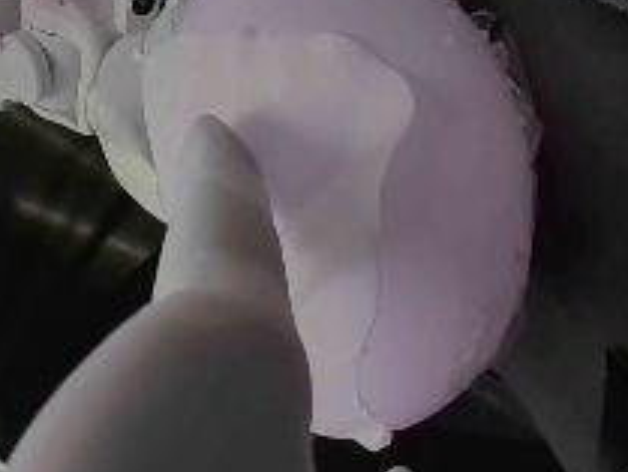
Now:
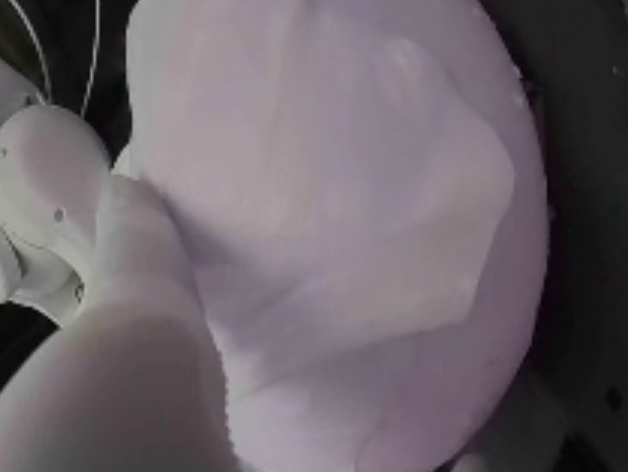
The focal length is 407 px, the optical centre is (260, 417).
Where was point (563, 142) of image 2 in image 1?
[533, 57]
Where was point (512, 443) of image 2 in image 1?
[567, 375]
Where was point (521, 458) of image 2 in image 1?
[577, 389]
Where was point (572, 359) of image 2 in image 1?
[595, 268]
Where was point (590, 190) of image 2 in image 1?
[566, 93]
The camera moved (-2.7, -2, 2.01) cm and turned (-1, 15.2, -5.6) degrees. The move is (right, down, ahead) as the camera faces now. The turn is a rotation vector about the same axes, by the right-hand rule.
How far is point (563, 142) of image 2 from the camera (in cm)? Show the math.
Same point in image 1: (533, 57)
Lens distortion: too large to triangulate
Depth by eye ≈ 10.2 cm
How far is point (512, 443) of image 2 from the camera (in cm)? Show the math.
Same point in image 1: (567, 375)
Lens distortion: too large to triangulate
Depth by eye ≈ 20.7 cm
